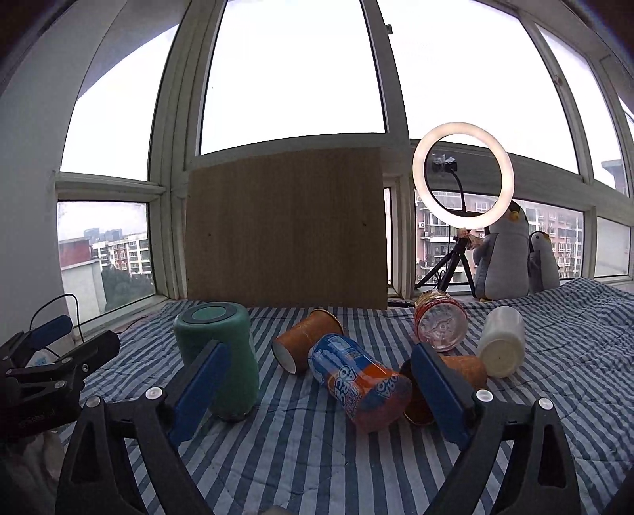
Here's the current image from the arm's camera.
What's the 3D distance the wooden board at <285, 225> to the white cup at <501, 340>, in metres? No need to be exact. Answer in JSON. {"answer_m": 0.51}
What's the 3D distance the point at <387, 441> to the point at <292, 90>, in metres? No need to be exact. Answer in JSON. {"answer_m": 0.83}
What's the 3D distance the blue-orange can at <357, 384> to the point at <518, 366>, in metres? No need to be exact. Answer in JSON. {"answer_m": 0.22}
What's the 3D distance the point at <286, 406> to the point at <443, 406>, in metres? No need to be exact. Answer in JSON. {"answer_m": 0.21}
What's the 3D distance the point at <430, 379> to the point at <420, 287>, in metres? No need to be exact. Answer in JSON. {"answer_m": 0.61}
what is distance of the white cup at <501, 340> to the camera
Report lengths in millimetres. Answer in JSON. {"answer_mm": 229}
